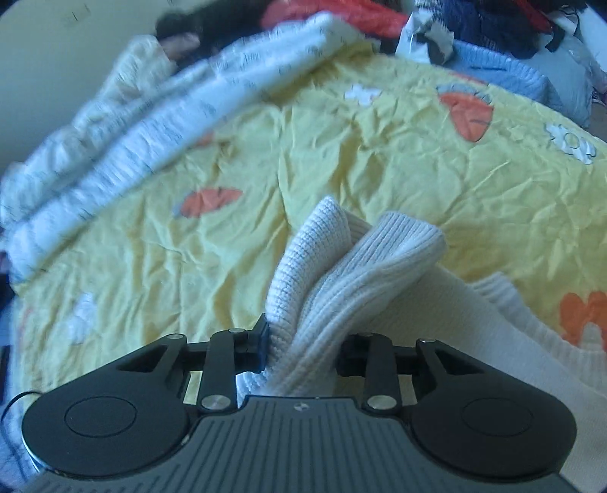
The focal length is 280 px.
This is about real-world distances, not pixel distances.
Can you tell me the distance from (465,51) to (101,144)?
0.803 metres

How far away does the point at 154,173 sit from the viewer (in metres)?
0.375

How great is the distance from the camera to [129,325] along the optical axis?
25.3cm

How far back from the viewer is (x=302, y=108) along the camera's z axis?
0.347 meters

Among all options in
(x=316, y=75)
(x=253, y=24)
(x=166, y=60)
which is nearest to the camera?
(x=316, y=75)

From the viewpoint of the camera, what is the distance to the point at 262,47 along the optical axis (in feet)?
1.384

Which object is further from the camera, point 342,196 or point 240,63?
point 240,63

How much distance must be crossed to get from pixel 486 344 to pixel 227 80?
1.568 ft

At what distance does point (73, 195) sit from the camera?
0.374m

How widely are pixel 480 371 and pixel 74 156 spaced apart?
0.580 metres

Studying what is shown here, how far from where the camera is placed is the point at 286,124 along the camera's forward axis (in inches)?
13.48

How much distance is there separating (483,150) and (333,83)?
26.3 centimetres

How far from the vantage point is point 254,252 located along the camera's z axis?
0.260m

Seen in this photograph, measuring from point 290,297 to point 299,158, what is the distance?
23.7 cm

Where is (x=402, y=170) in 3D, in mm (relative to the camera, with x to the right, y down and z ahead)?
(108, -88, 276)

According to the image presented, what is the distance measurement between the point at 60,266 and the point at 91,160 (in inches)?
7.60

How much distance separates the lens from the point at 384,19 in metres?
0.503

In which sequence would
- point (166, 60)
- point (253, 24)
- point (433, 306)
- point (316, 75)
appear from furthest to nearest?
point (253, 24), point (166, 60), point (316, 75), point (433, 306)

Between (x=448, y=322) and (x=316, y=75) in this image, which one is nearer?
(x=448, y=322)

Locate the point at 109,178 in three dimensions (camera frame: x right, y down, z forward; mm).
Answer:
(-315, -124, 377)

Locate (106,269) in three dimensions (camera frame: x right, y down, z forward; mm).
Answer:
(-252, 21, 304)

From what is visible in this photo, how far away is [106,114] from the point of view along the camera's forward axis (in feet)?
1.337

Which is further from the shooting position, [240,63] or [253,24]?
[253,24]
